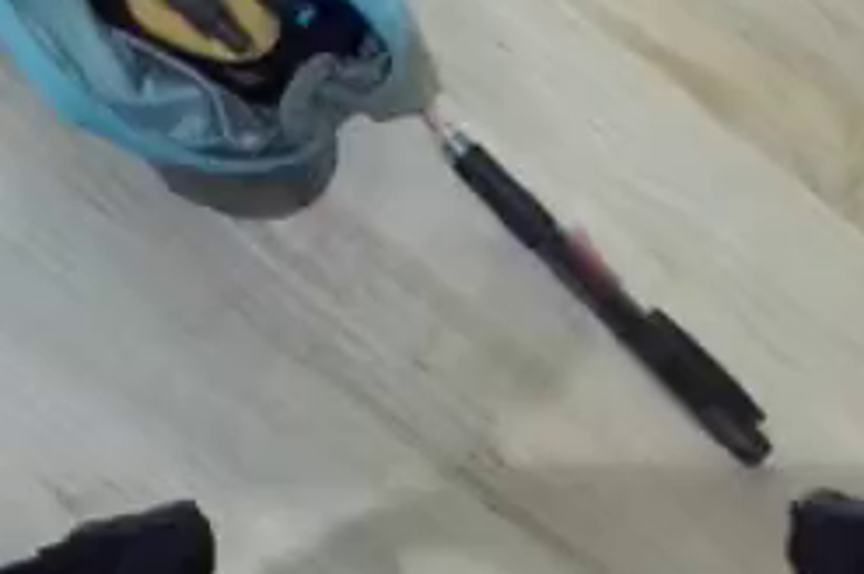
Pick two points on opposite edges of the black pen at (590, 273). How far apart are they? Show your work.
True size ≈ 14.3 cm
Opposite edges: (429, 112), (768, 451)
Size in pixels = √((768 - 429)² + (451 - 112)²) = 479 px
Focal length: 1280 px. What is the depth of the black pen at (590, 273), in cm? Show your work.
Distance from the camera = focal length × true size / size in pixels = 1280 × 14.3 / 479 = 38.2 cm
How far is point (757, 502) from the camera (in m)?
0.388
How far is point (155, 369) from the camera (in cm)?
38.1
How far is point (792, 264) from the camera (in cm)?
38.9
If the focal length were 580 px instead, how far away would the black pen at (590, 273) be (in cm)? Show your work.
Distance from the camera = focal length × true size / size in pixels = 580 × 14.3 / 479 = 17.3 cm
